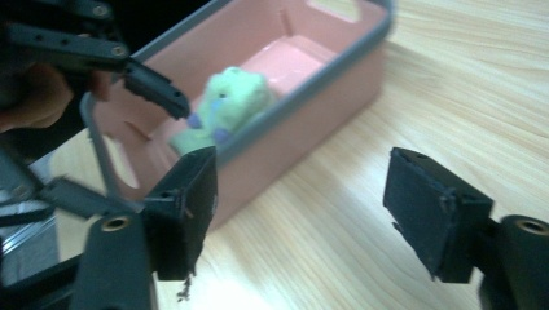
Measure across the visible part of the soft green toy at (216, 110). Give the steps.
Physical size ≈ 11.0 cm
Opposite edges: (173, 148), (259, 75)
Size in the image = √((259 - 173)² + (148 - 75)²) = 113 px
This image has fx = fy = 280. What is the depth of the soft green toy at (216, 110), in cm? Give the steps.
Depth = focal length × physical size / size in the image = 280 × 11.0 / 113 = 27.3 cm
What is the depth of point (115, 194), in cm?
20.2
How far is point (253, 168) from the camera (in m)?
0.228
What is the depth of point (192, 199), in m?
0.075
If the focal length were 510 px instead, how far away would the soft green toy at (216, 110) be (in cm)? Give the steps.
Depth = focal length × physical size / size in the image = 510 × 11.0 / 113 = 49.6 cm
